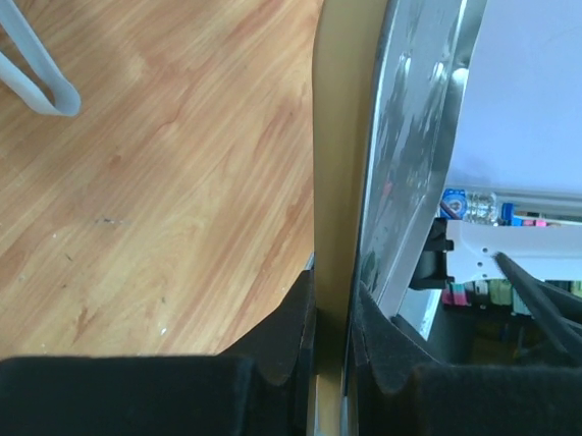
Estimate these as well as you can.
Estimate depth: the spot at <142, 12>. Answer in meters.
Close to 0.318 m.

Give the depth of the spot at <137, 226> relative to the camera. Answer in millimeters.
It's about 333 mm away.

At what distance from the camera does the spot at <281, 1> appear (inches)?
I'd say 17.4 in.

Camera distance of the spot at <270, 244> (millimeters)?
The camera is 472 mm from the spot at <270, 244>.

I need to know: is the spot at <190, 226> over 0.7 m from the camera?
No.

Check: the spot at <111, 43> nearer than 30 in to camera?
Yes.

